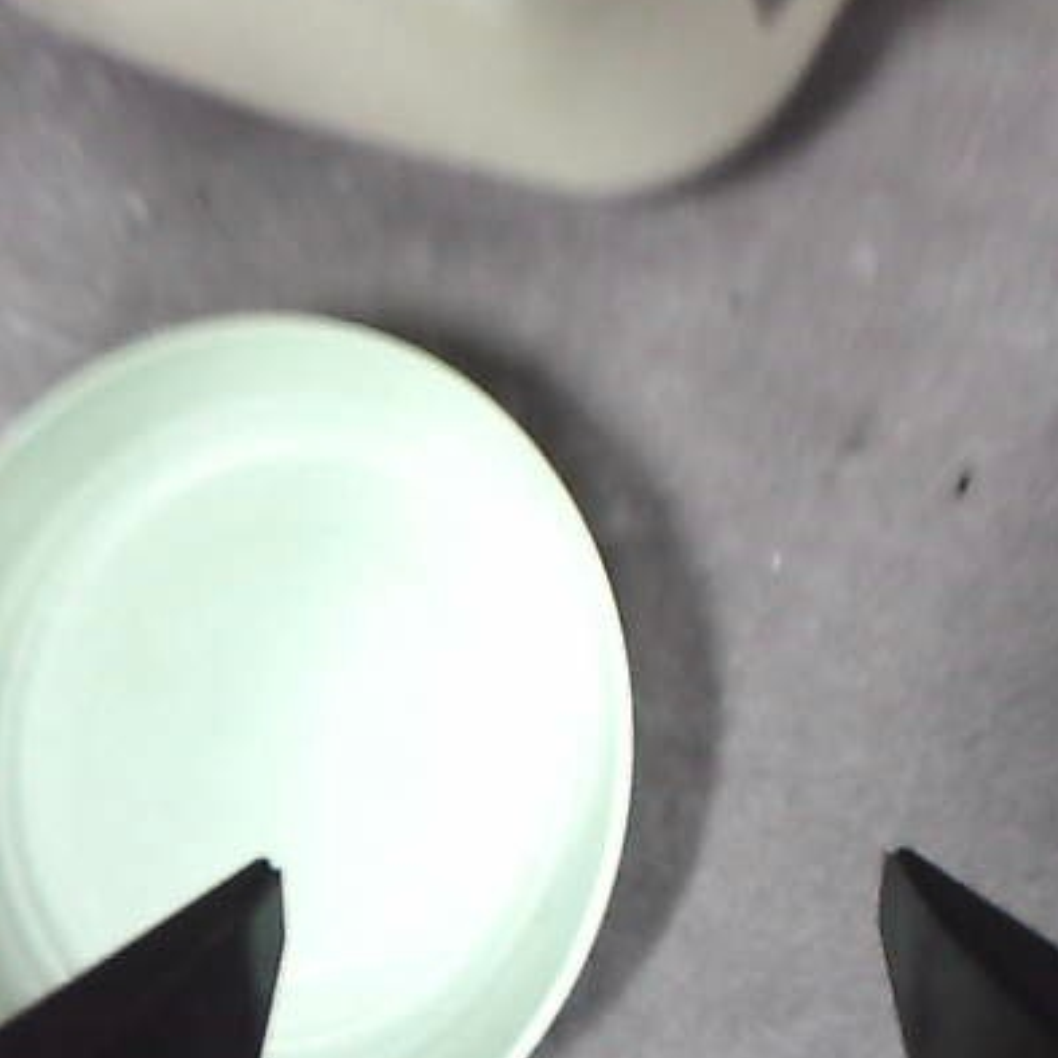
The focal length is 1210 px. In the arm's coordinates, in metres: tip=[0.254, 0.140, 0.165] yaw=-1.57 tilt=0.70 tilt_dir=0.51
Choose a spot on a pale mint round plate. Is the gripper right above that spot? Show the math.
Pale mint round plate: pixel (49, 581)
Going straight down, the gripper lands at: (831, 891)
Gap right in the picture ≈ -0.190 m
Gap up in the picture ≈ 0.075 m
Picture right, in the arm's axes = (cos(yaw), sin(yaw)) = (cos(-1.57), sin(-1.57)) = (0.001, -1.000)
Picture up, in the arm's axes = (-sin(yaw), cos(yaw)) = (1.000, 0.001)
Move = gap right × picture right + gap up × picture up = -0.190 × (0.001, -1.000) + 0.075 × (1.000, 0.001) = (0.075, 0.190) m
Target = tip + move = (0.254, 0.140) + (0.075, 0.190) = (0.329, 0.330) m
Length of the move = √(0.075² + 0.190²) = 0.204 m
Lined up (within 0.02 m)? 0.204 ≥ 0.02, so no
